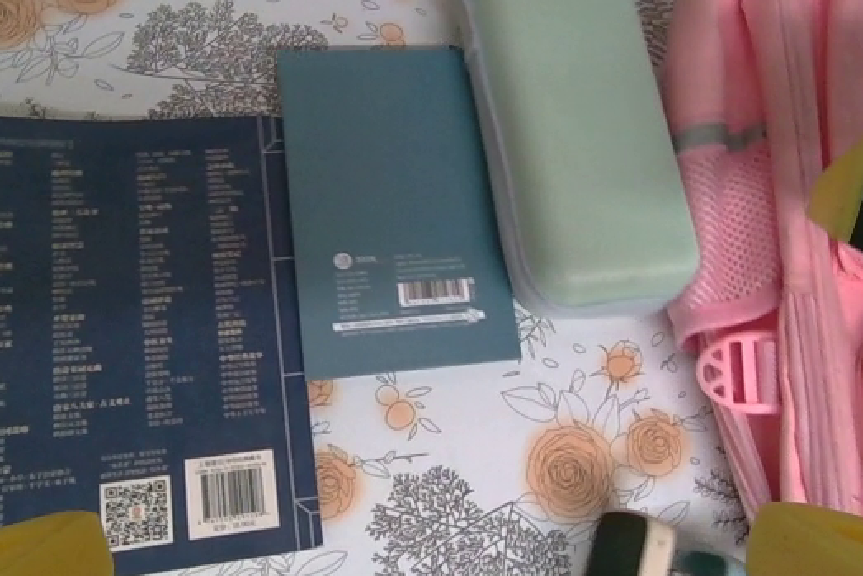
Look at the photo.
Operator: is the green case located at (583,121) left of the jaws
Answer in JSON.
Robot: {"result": false}
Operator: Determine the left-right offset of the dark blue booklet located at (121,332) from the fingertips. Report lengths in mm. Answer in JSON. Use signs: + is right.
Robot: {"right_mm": -118}
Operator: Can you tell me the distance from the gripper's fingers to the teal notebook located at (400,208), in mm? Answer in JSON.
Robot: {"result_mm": 201}
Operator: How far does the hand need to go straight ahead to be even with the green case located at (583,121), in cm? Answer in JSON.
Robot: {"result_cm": 19.9}
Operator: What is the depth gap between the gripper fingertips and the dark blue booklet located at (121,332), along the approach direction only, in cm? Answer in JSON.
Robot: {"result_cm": 15.2}
